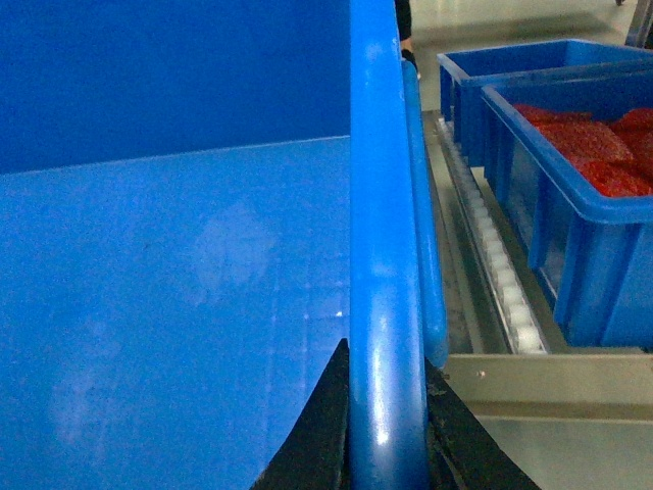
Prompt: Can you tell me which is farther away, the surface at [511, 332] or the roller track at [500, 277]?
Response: roller track at [500, 277]

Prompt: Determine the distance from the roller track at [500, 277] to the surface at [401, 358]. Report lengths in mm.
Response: 510

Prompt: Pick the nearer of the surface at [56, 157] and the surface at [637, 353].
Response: surface at [56, 157]

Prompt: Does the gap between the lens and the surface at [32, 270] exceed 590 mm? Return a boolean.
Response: False

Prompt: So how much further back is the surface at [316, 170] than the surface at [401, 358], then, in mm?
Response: 223

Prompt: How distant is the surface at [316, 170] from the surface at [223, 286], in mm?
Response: 107

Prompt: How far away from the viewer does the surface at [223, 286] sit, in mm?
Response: 270

